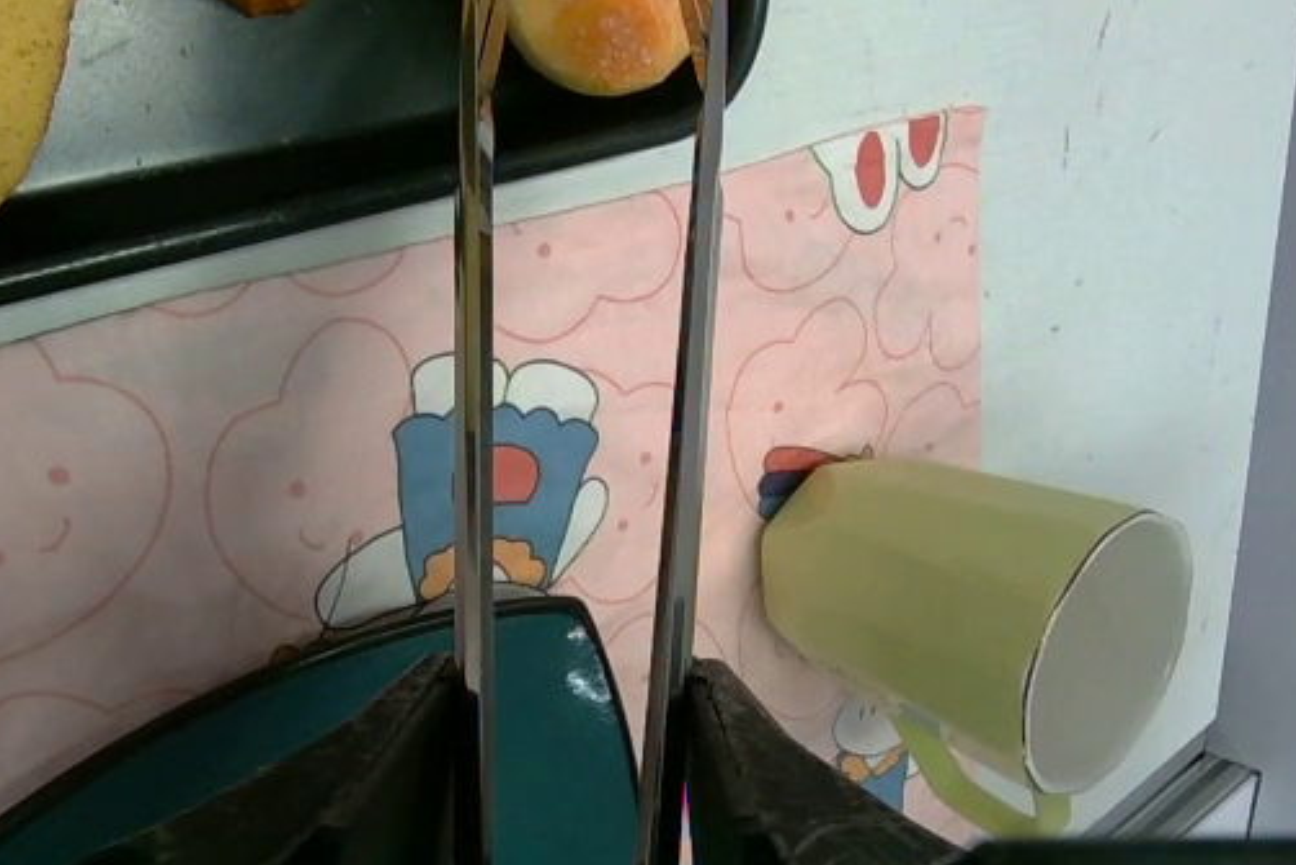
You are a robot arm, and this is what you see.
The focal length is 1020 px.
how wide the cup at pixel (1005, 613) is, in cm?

Roughly 12.2 cm.

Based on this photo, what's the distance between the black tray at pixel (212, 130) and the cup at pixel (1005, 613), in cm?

Around 21.7 cm.

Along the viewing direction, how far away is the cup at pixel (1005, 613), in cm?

25.9 cm, roughly.

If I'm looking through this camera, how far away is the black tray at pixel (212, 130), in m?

0.209 m, roughly.

